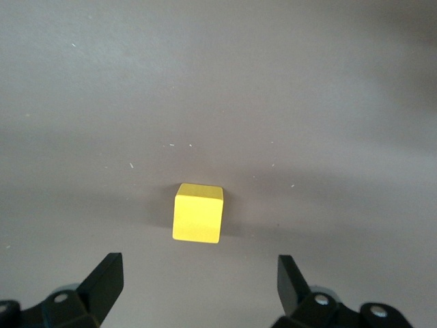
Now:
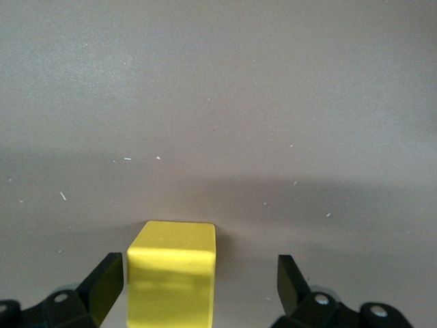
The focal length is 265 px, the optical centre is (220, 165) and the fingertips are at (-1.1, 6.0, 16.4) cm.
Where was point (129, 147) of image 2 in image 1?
[173, 138]
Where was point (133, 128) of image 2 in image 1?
[176, 126]
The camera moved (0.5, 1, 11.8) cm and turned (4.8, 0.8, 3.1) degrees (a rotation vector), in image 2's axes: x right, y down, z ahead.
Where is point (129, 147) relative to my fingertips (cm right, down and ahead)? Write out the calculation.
In image 1: (173, 138)
Lens distortion: small
Without the rotation = (173, 138) rotated by (-4.8, -0.8, -3.1) degrees = (169, 163)
Shift in x = 169 − 129 = 40 px
Pixels from centre = 169 − 220 = -51 px
Depth = (focal length × move right − pixels from centre × move ahead) ÷ shift = (265 × 0.5 − (-51) × 11.8) ÷ 40 = (132.5 − (-601.8)) ÷ 40 = 734.3 ÷ 40 = 18.4 cm
Right of the camera = (x − centre x) × depth ÷ focal length = (129 − 220) × 18.4 ÷ 265 = -6.3 cm
Down from the camera = (y − centre y) × depth ÷ focal length = (147 − 165) × 18.4 ÷ 265 = -1.2 cm
From the fingertips = (right, down, depth) − fingertips = (-6.3, -1.2, 18.4) − (-1.1, 6.0, 16.4) = (-5.2, -7.2, 2.0) cm
Would the fingertips close on that exact spot? no
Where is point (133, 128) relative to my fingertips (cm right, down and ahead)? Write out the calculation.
In image 1: (176, 126)
Lens distortion: small
Without the rotation = (176, 126) rotated by (-4.8, -0.8, -3.1) degrees = (171, 151)
Shift in x = 171 − 133 = 38 px
Pixels from centre = 171 − 220 = -49 px
Depth = (focal length × move right − pixels from centre × move ahead) ÷ shift = (265 × 0.5 − (-49) × 11.8) ÷ 38 = (132.5 − (-578.2)) ÷ 38 = 710.7 ÷ 38 = 18.7 cm
Right of the camera = (x − centre x) × depth ÷ focal length = (133 − 220) × 18.7 ÷ 265 = -6.1 cm
Down from the camera = (y − centre y) × depth ÷ focal length = (128 − 165) × 18.7 ÷ 265 = -2.6 cm
From the fingertips = (right, down, depth) − fingertips = (-6.1, -2.6, 18.7) − (-1.1, 6.0, 16.4) = (-5.0, -8.6, 2.3) cm
Would the fingertips close on that exact spot? no
